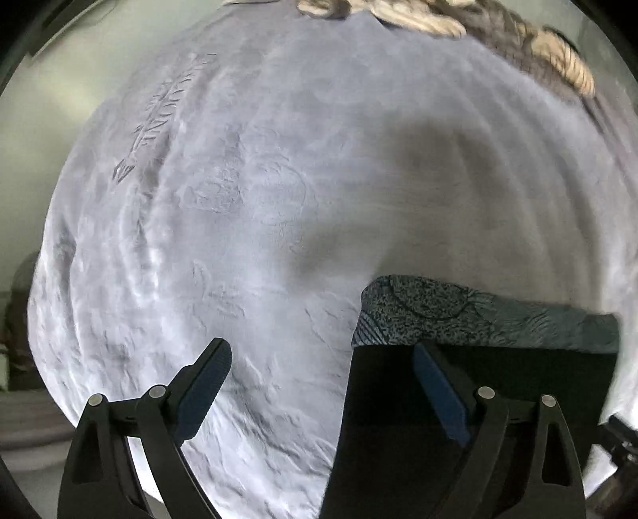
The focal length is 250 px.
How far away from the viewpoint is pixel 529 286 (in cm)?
15.1

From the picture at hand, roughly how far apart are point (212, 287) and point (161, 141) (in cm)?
20.0

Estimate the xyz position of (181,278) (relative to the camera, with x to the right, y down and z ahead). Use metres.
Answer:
(-0.110, 0.005, 0.173)

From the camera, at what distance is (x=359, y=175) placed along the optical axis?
177mm

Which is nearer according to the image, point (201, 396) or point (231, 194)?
point (201, 396)

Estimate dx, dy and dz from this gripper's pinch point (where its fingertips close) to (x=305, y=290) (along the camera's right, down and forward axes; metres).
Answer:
(-0.009, -0.023, 0.027)

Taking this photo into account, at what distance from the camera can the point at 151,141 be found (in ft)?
0.70

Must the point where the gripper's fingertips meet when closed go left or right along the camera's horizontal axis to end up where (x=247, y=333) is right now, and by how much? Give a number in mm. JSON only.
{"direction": "left", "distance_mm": 49}

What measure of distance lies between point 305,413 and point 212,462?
0.09 m

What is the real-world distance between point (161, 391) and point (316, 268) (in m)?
0.12

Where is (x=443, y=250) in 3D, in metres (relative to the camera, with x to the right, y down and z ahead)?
(0.088, -0.016, 0.161)

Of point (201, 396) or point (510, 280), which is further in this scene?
point (510, 280)

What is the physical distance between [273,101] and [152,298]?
218mm

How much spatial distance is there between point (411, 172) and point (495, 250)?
0.09 meters

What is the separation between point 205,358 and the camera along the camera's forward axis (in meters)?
0.09

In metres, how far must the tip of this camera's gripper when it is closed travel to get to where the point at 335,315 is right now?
0.03

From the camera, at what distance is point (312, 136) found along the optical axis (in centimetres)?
18.9

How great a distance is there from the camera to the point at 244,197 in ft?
0.58

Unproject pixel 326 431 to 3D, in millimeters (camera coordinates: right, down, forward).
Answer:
(4, 104, 137)

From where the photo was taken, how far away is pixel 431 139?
17.9 centimetres

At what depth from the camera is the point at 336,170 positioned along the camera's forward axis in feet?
0.59

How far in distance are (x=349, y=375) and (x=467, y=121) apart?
0.830ft

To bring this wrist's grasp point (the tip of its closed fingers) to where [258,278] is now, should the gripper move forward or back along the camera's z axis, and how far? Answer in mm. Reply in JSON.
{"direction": "forward", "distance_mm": 30}

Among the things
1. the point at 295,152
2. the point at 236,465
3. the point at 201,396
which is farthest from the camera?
the point at 295,152

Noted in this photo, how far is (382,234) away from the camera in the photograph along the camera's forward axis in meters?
0.17

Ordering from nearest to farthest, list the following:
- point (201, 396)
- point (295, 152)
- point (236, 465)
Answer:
point (201, 396)
point (236, 465)
point (295, 152)
